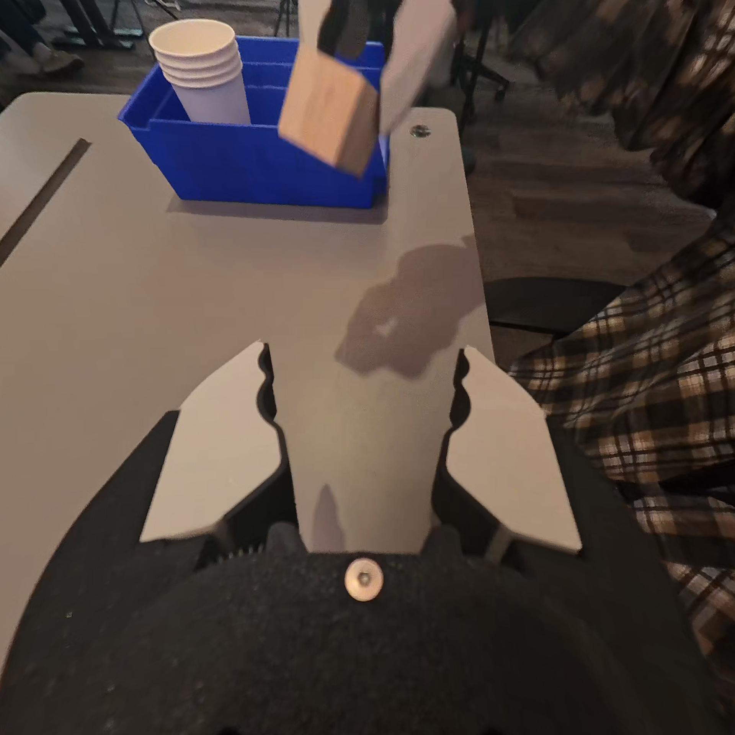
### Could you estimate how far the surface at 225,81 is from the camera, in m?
0.348 m

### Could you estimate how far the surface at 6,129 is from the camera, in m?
0.491 m

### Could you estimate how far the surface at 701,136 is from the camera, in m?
0.253 m

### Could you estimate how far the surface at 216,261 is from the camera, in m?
0.378 m

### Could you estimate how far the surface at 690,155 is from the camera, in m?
0.263 m

